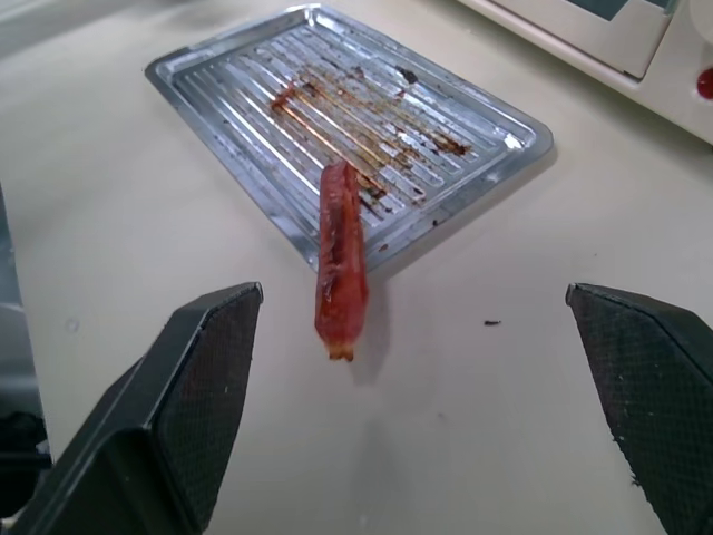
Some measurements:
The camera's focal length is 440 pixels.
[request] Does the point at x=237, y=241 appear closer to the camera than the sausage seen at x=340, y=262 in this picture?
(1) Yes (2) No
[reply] 2
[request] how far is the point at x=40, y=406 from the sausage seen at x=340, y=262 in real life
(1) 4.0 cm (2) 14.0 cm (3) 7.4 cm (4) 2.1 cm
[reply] 2
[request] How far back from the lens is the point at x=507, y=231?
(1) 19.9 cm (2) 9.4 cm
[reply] 1
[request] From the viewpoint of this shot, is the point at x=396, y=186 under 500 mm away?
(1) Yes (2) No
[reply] 1
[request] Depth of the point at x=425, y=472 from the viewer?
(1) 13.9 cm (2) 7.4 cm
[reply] 1
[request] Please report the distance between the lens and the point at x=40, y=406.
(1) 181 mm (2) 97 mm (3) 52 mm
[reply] 1
